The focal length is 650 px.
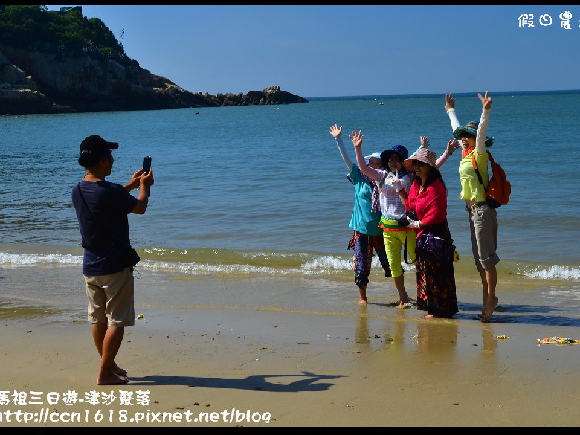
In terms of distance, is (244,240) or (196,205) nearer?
(244,240)

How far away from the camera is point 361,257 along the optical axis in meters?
6.63

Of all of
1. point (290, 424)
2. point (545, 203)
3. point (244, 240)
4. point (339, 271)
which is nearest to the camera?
point (290, 424)

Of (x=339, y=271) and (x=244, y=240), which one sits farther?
(x=244, y=240)

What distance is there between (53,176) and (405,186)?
17769 millimetres

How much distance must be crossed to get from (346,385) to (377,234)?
8.08 ft

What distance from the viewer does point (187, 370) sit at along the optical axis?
4.70 m

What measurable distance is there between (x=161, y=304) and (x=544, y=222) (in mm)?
7436

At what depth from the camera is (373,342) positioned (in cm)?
534

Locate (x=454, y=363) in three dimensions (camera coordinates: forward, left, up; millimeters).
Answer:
(4739, -1199, -1066)

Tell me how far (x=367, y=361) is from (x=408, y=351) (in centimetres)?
42

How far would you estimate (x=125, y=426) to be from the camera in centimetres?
376

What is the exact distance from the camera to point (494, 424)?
365 centimetres

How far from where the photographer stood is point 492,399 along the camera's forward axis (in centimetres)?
401

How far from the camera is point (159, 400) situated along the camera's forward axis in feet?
13.3

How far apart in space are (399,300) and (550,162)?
1558cm

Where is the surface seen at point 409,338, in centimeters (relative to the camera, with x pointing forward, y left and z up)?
(548, -101, -102)

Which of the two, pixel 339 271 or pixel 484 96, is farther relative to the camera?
pixel 339 271

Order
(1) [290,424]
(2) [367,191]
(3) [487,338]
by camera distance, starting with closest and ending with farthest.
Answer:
1. (1) [290,424]
2. (3) [487,338]
3. (2) [367,191]

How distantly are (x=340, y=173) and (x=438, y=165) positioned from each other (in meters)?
13.6

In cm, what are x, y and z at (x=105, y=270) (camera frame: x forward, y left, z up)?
(416, 118, -34)

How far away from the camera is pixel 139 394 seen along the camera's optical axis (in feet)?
13.7

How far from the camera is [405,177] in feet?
20.2
